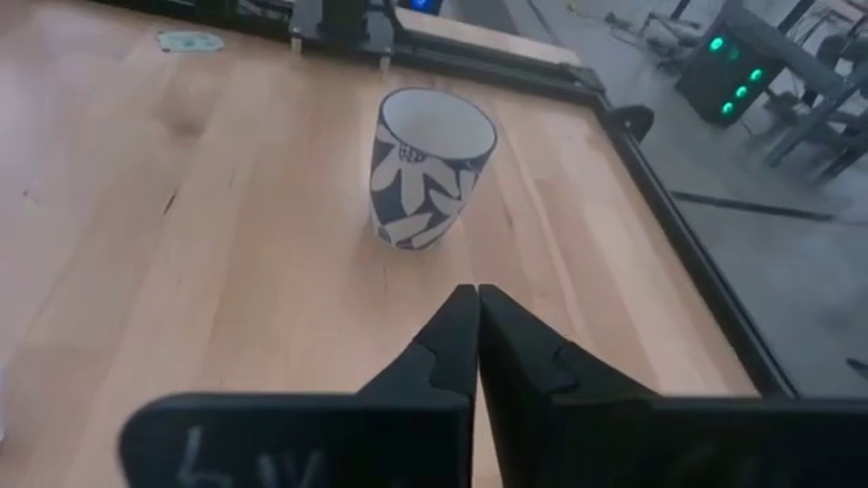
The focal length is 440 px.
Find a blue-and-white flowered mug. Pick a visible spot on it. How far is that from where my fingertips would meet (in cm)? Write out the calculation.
Where the fingertips would meet: at (475, 318), depth ≈ 10.9 cm
Blue-and-white flowered mug: at (433, 171), depth ≈ 28.9 cm
Forward = object depth - fingertip depth = 28.9 - 10.9 = 18.0 cm
Right of the fingertips ≈ -1.0 cm
Down from the fingertips ≈ -6.6 cm
Straight-line distance = √(forward² + right² + down²) = √(18.0² + (-1.0)² + (-6.6)²) = 19.2 cm
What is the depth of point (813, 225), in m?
2.608
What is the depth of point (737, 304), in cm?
41.2
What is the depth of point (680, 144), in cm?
288.0
